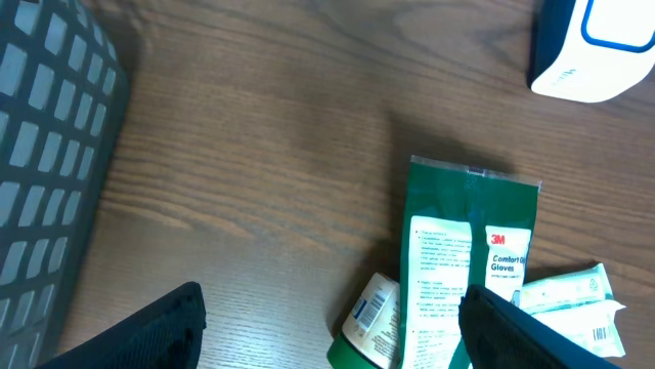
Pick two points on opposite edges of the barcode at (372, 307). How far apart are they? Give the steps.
Real size ≈ 2.7 cm
Edge pixels: (363, 325), (380, 294)
Apparent size = √((380 - 363)² + (325 - 294)²) = 35 px
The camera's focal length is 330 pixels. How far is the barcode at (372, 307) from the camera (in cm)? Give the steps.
Depth = focal length × real size / apparent size = 330 × 2.7 / 35 = 25.5 cm
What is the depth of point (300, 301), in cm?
31.1
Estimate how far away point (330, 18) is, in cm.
35.0
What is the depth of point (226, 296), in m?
0.307
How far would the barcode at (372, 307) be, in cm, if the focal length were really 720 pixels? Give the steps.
Depth = focal length × real size / apparent size = 720 × 2.7 / 35 = 55.5 cm
